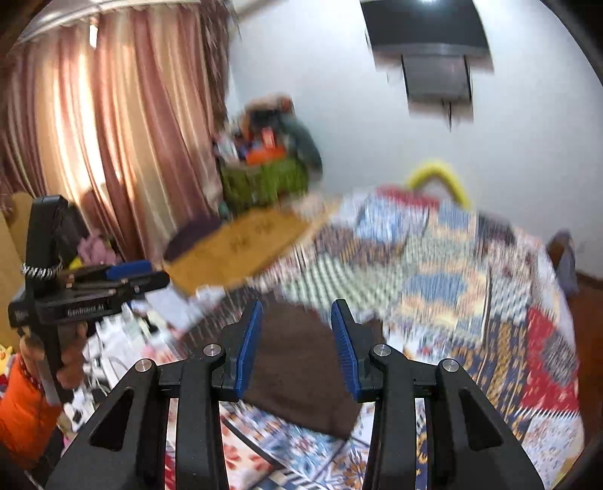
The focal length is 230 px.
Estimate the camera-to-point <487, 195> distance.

Somewhere near 1035 mm.

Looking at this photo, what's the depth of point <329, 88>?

Somewhere near 1331 mm.

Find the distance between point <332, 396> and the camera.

Somewhere near 225 mm.

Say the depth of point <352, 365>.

Close to 71 mm.

